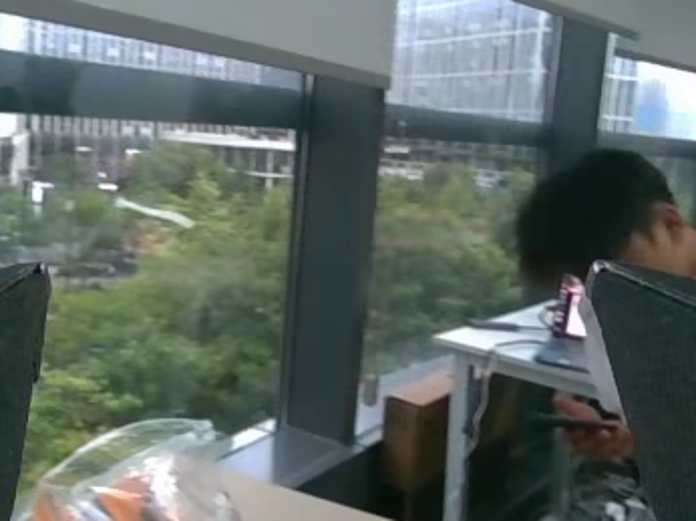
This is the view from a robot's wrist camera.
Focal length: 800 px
Input: Checking: how far is pixel (x=182, y=35) from my camera right now?
(a) 54.6 cm
(b) 168.8 cm
(c) 296.9 cm
(d) 96.0 cm
Output: (d)
Input: Checking: how far is pixel (x=652, y=204) from my camera right now?
(a) 110.5 cm
(b) 52.5 cm
(c) 232.6 cm
Output: (a)
Input: Checking: how far is pixel (x=648, y=278) from my camera right now?
(a) 10.0 cm
(b) 6.7 cm
Output: (a)
Input: Checking: how far is pixel (x=618, y=252) from my camera right now?
(a) 219.5 cm
(b) 109.8 cm
Output: (b)
Input: Checking: how far is pixel (x=17, y=246) from my camera right now?
(a) 171.2 cm
(b) 61.2 cm
(c) 102.3 cm
Output: (c)
Input: Checking: how far is pixel (x=47, y=280) from my camera right now?
(a) 10.1 cm
(b) 5.8 cm
Output: (a)
Input: Could you estimate how far pixel (x=95, y=491) is from the camera?
(a) 38.8 cm
(b) 25.2 cm
(c) 16.4 cm
(d) 59.5 cm
Output: (d)
Input: how far between pixel (x=47, y=280) and pixel (x=182, y=35)
(a) 91.9 cm
(b) 189.0 cm
Output: (a)
